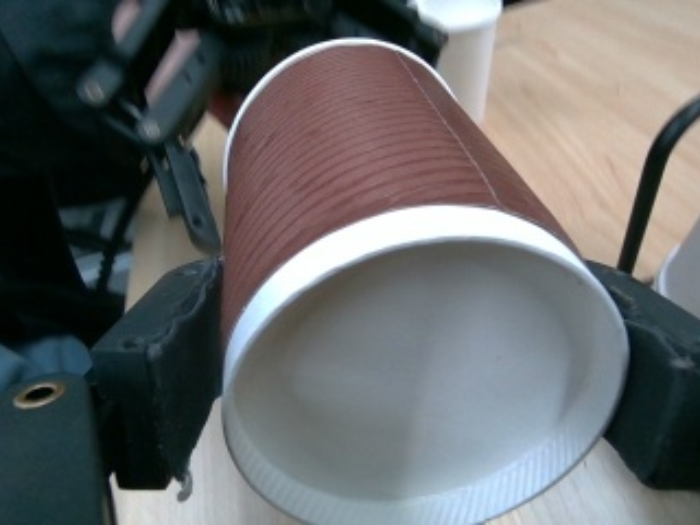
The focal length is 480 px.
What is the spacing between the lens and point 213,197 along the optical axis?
38.7cm

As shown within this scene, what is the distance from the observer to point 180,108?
16.8 cm

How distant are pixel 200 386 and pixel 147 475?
15mm

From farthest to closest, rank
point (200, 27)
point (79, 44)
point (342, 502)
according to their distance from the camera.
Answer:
point (79, 44), point (200, 27), point (342, 502)

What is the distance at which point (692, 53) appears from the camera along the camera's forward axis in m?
0.404

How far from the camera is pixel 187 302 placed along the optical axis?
7.8 cm

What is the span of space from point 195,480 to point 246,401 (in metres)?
0.191

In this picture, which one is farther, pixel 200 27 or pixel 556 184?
pixel 556 184

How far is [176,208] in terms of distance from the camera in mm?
164

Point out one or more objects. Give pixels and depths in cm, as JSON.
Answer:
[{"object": "brown cup", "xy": [381, 187], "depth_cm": 6.7}]

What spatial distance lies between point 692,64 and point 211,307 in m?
0.471

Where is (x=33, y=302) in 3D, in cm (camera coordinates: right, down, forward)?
(-21.2, 2.7, 31.7)

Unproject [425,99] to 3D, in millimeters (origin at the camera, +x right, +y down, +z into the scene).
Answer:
(15, -32, 93)

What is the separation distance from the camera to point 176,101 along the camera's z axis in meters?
0.167

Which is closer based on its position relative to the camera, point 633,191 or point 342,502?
point 342,502

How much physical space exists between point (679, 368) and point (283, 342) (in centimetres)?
5.5

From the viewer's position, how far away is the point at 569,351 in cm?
7.4

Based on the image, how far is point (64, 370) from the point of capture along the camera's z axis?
302mm
